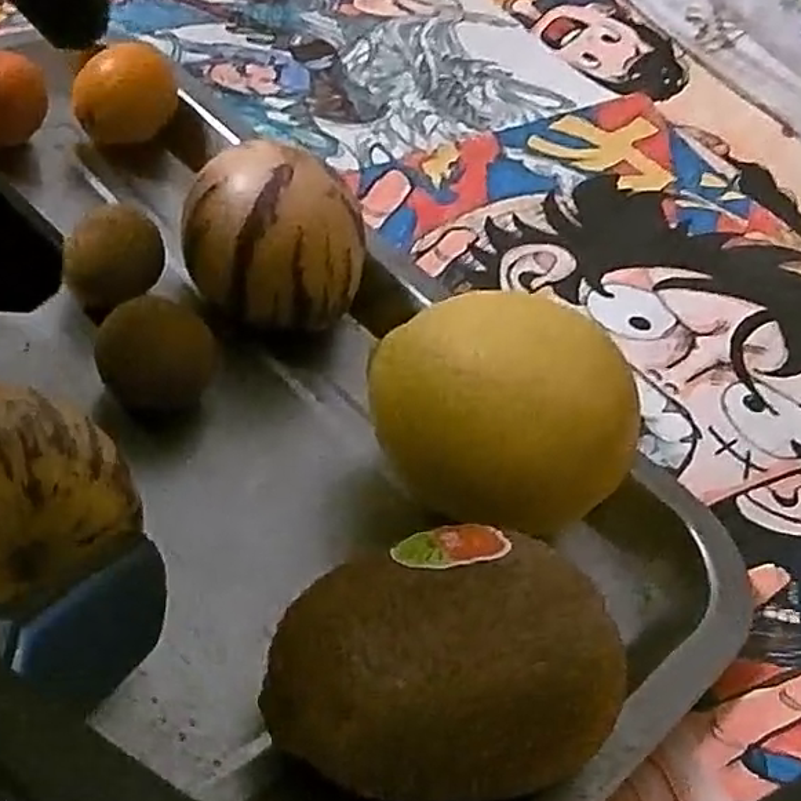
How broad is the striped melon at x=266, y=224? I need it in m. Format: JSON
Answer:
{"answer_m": 0.049}
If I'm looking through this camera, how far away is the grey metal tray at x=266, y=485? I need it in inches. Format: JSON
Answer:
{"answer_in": 9.3}
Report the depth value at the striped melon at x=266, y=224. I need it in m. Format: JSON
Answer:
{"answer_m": 0.255}
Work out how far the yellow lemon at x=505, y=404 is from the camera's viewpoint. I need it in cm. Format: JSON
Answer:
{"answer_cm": 22.2}
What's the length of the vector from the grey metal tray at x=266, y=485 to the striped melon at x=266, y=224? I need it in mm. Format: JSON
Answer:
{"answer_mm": 65}
